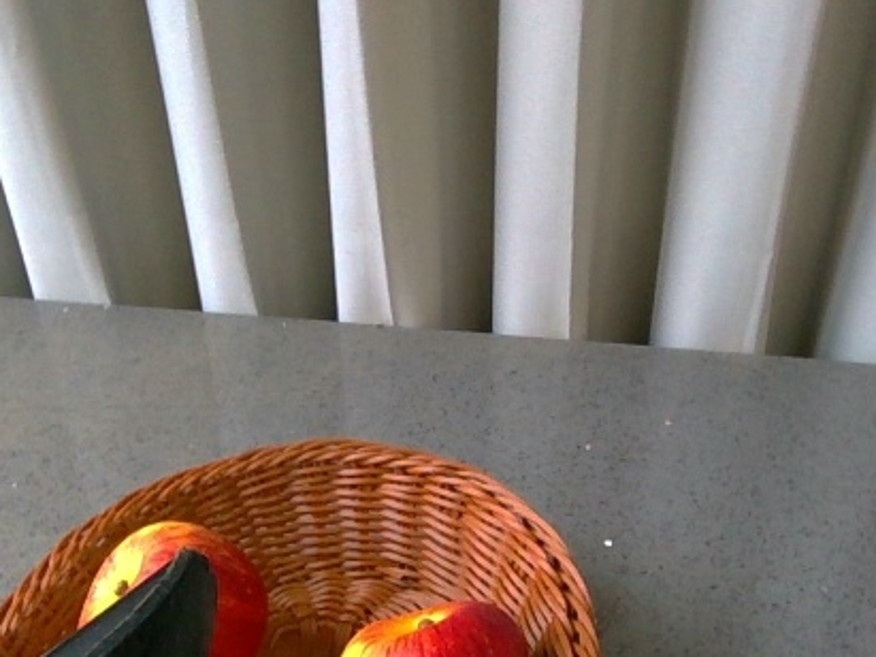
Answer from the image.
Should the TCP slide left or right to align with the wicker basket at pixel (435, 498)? For the wicker basket at pixel (435, 498), it's left.
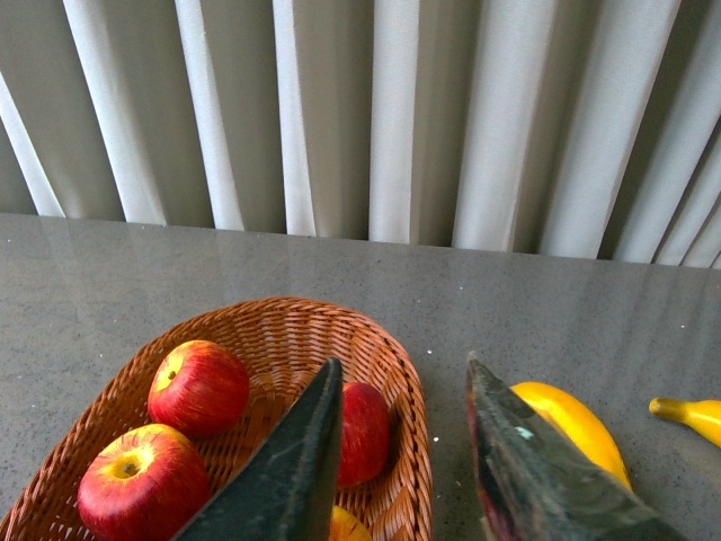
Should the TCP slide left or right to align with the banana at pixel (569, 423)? For the banana at pixel (569, 423), it's right.
